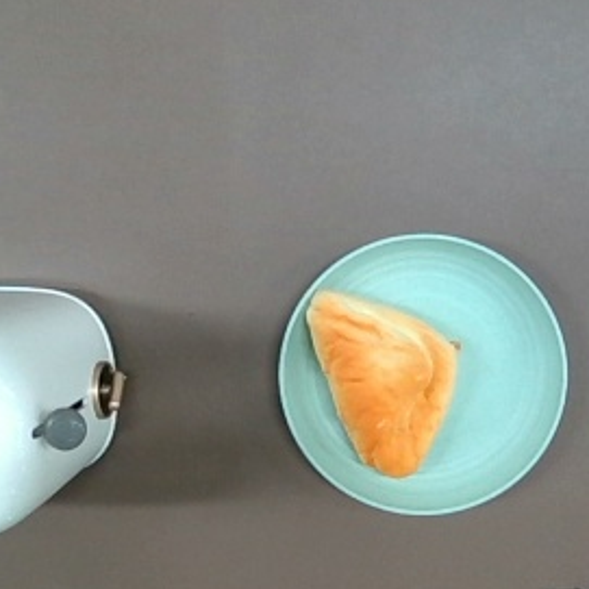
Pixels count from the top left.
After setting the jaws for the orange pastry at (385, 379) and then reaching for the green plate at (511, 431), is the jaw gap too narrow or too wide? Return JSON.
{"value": "too narrow"}
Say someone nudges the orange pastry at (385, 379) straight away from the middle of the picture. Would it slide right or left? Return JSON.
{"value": "right"}
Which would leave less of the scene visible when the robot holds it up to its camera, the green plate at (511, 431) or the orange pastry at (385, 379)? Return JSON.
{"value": "the green plate"}
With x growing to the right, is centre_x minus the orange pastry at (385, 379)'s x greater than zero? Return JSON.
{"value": "no"}
